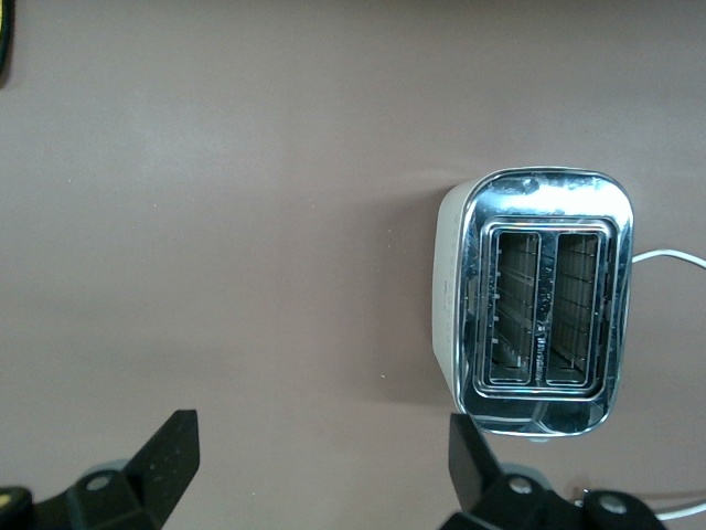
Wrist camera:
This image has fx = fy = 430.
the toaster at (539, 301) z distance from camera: 39.7 centimeters.
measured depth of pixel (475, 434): 13.1 centimeters.
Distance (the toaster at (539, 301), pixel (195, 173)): 44.4 centimeters.
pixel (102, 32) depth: 54.5 centimeters.
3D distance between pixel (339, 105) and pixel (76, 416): 57.1 centimeters.
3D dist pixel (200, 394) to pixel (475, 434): 54.5 centimeters.
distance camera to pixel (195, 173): 56.1 centimeters.
